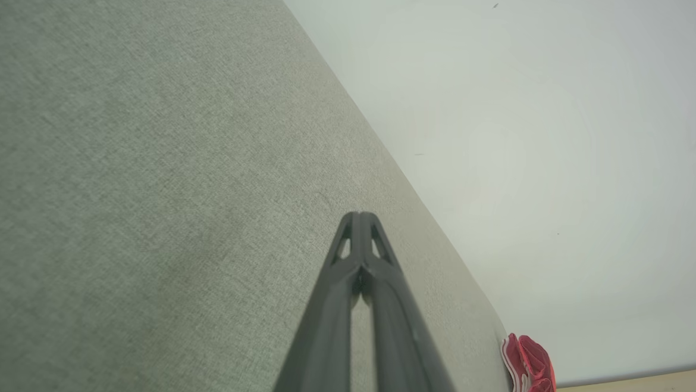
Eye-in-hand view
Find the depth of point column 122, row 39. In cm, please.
15.6 cm.
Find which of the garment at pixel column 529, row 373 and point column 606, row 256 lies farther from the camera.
Point column 606, row 256.
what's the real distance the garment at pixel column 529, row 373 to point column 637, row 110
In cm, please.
52.8 cm.
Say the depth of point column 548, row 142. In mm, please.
598 mm.
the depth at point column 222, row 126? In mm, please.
186 mm.
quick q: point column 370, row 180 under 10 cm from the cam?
Nope.
